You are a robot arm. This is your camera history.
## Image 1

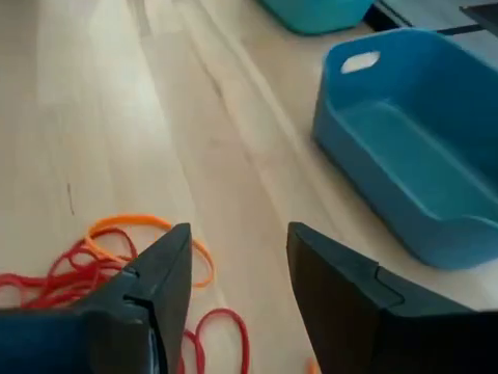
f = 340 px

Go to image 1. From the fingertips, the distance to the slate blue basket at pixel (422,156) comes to 8.1 inches.
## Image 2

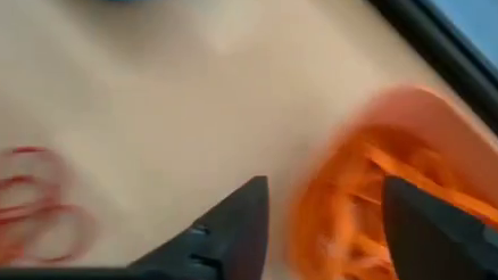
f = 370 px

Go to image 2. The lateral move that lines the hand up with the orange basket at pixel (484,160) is 3.7 inches to the right.
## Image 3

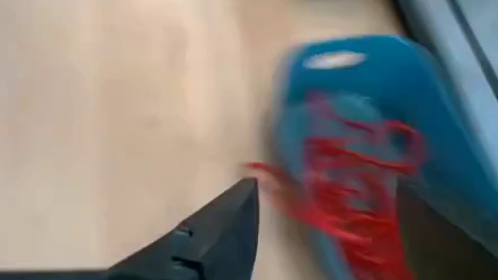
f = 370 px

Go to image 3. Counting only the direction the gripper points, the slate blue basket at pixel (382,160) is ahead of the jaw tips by 5.5 inches.
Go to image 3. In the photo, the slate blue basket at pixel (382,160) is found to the right of the gripper.
